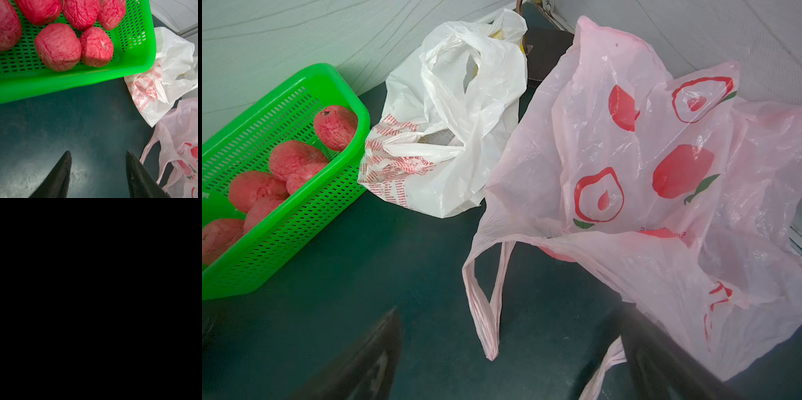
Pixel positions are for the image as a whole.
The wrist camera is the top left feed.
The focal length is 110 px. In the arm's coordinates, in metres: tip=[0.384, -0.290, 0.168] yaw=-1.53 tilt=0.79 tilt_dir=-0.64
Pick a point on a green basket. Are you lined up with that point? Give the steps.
Green basket: pixel (45, 89)
Going straight down, the gripper lands at: (59, 131)
Gap right in the picture ~ -0.038 m
Gap up in the picture ~ 0.064 m
Picture right, in the arm's axes = (cos(yaw), sin(yaw)) = (cos(-1.53), sin(-1.53)) = (0.041, -0.999)
Picture up, in the arm's axes = (-sin(yaw), cos(yaw)) = (0.999, 0.041)
Move = gap right * picture right + gap up * picture up = -0.038 * (0.041, -0.999) + 0.064 * (0.999, 0.041) = (0.062, 0.041) m
New position = tip + move = (0.384, -0.290) + (0.062, 0.041) = (0.446, -0.249) m
Length of the move = sqrt(0.062**2 + 0.041**2) = 0.074 m
Lined up (within 0.02 m)? 0.074 >= 0.02, so no
